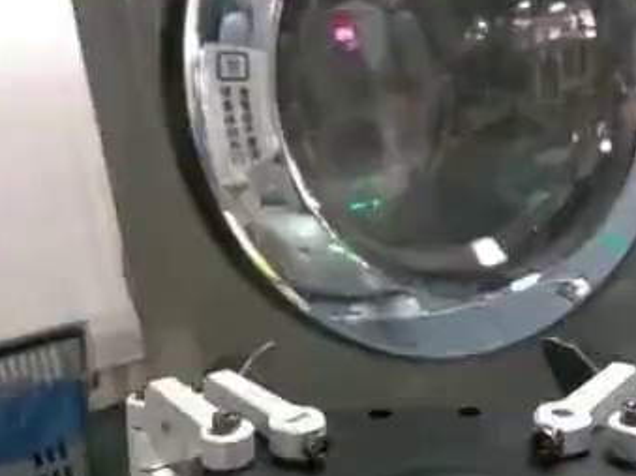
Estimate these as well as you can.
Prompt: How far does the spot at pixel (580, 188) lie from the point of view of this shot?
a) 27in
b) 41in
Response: a

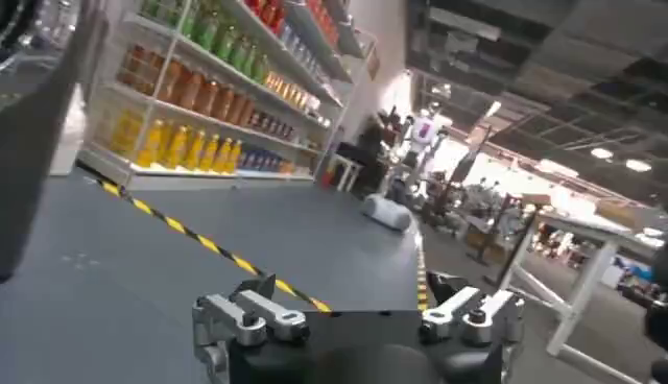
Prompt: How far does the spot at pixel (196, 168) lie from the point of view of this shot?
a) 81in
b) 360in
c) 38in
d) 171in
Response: a

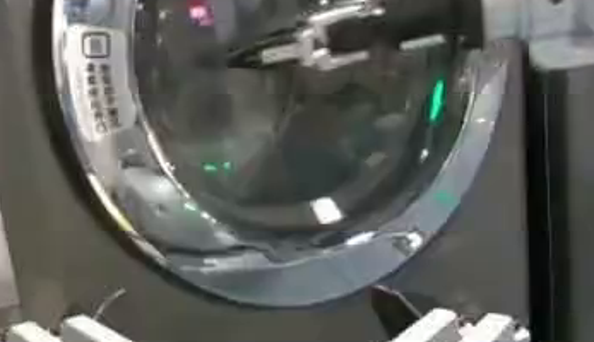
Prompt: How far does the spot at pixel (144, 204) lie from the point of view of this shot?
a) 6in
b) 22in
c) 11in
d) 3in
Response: b

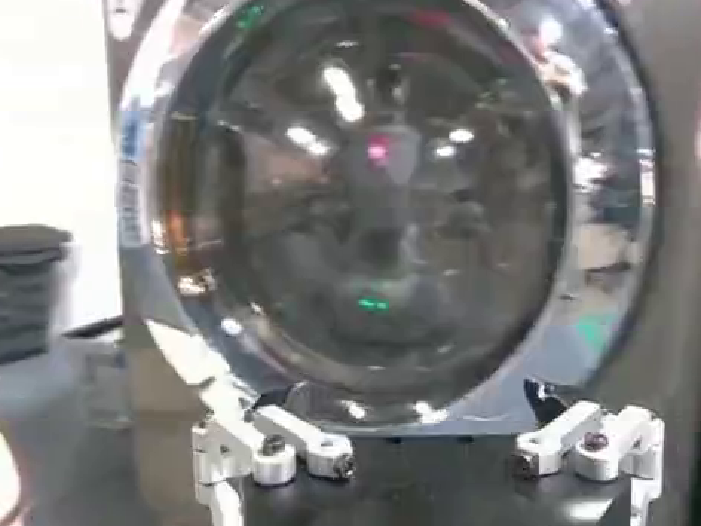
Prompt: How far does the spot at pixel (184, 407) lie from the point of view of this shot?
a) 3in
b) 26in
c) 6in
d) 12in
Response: b

